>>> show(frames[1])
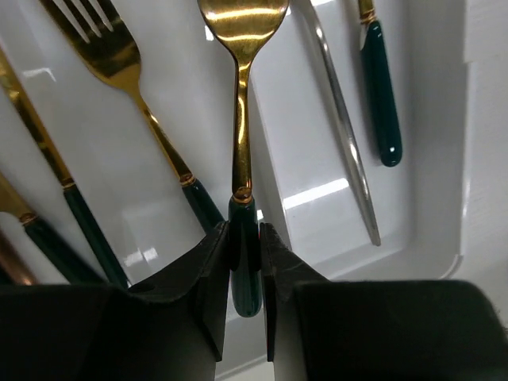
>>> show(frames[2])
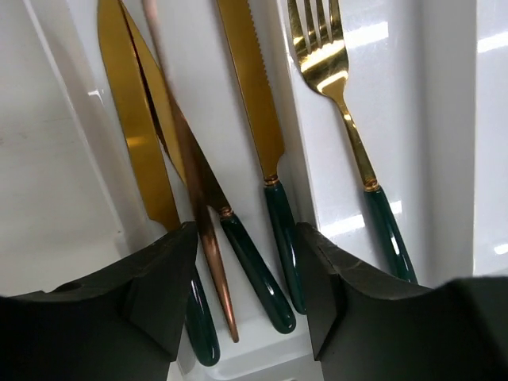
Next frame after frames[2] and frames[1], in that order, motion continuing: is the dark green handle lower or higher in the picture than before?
Higher
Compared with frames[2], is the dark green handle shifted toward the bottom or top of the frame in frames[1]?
Top
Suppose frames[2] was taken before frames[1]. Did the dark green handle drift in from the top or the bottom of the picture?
The bottom
